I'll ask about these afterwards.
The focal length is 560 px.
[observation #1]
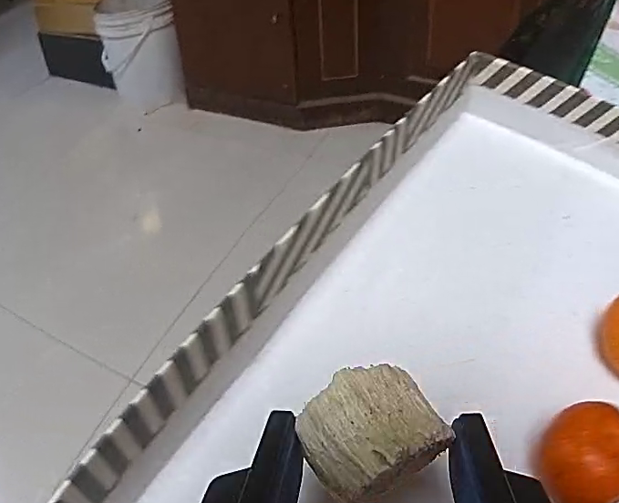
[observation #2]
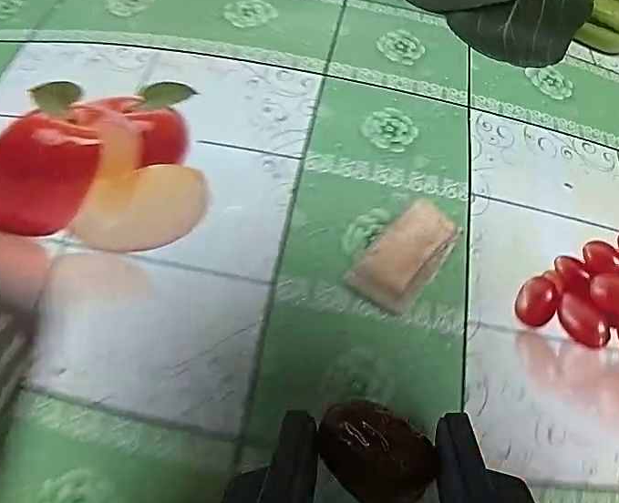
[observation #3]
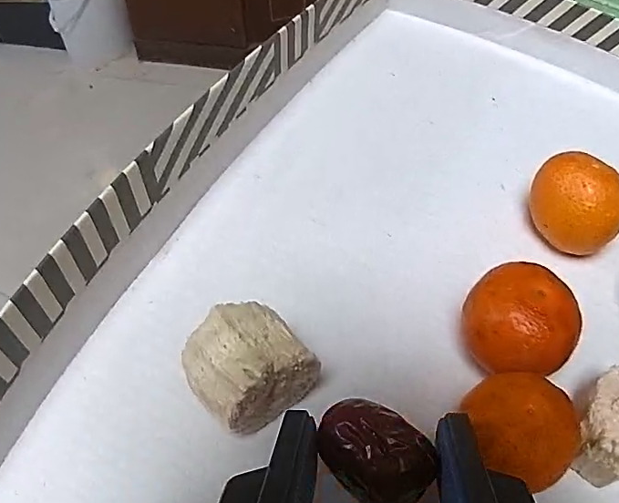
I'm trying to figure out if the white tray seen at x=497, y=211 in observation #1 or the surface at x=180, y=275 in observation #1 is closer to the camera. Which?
The white tray seen at x=497, y=211 in observation #1, by the look of it.
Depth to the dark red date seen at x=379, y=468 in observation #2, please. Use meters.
That's 0.11 m.
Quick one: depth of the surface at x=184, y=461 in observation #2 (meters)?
It's 0.14 m away.
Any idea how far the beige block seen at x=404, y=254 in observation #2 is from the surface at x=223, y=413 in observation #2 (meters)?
They're about 0.06 m apart.
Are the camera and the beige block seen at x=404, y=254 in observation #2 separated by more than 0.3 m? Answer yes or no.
No.
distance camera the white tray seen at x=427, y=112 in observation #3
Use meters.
Its depth is about 0.22 m.
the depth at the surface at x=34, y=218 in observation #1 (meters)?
Maybe 1.46 m.
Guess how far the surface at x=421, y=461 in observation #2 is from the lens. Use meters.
Roughly 0.11 m.
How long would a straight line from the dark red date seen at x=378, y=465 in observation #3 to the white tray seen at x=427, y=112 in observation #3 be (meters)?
0.16 m
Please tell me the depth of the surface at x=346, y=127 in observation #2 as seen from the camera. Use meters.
The surface at x=346, y=127 in observation #2 sits about 0.20 m away.
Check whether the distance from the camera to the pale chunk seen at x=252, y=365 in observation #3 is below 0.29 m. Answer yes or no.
Yes.
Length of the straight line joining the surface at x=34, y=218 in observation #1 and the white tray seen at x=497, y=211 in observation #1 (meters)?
About 1.50 m apart.
